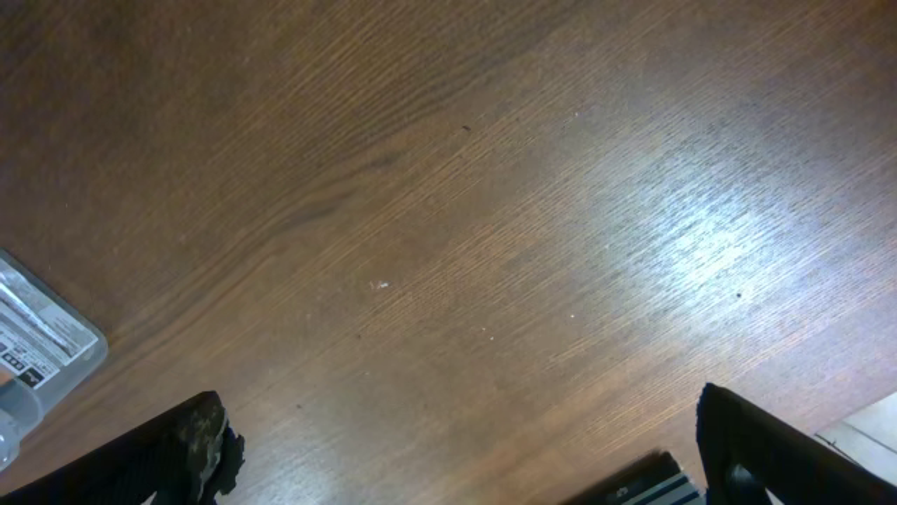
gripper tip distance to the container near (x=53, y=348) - 30.5 centimeters
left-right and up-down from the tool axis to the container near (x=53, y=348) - left 24.3 centimeters / down 10.0 centimeters
